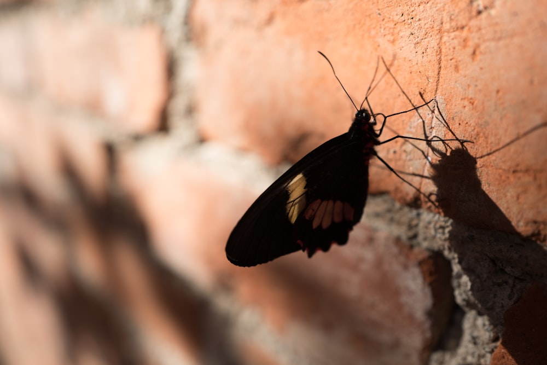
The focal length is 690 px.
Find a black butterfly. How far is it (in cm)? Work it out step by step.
Pixel: (313, 198)
Endpoints: (239, 265), (428, 103)
Apparent size = sqrt((428 - 239)^2 + (265 - 103)^2) = 249 px
Real size ≈ 5.3 cm
Distance = focal length * real size / apparent size = 690 * 5.3 / 249 = 14.7 cm
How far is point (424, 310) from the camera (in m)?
0.15
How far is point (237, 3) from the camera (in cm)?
16.6
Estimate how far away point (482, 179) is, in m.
0.13
